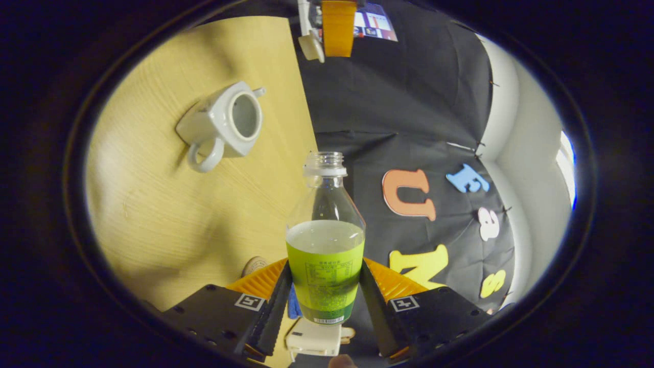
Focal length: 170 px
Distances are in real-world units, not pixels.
Q1. Please estimate how far the point at [376, 112] lies from the point at [354, 116].
A1. 6.2 inches.

Q2. Judge whether the point at [376, 112] lies more than 20 inches away from the camera. True or false?
A2. True.

Q3. Depth reading at the point at [433, 177]?
A3. 35.5 inches.

Q4. Ranking the point at [354, 116] and the point at [276, 144] by distance from the camera, which comes out farther?
A4. The point at [354, 116].

